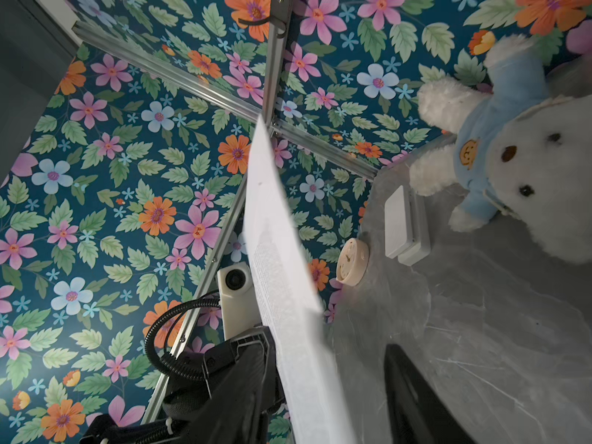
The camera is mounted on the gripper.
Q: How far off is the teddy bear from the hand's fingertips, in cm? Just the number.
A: 25.3
